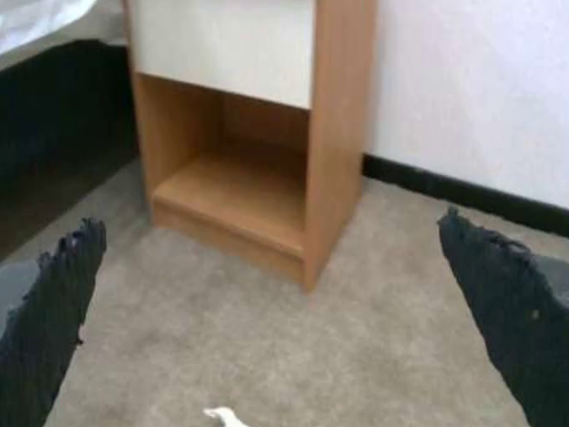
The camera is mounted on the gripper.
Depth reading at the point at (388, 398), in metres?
Approximately 0.631 meters
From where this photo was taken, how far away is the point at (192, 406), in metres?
Approximately 0.606 meters
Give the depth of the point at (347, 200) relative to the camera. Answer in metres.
Approximately 0.909 meters
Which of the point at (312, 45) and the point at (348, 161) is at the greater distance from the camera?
The point at (348, 161)
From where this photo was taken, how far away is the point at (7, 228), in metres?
Approximately 0.824 meters
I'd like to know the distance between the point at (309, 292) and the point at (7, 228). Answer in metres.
Approximately 0.647 meters
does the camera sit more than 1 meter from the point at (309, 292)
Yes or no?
No
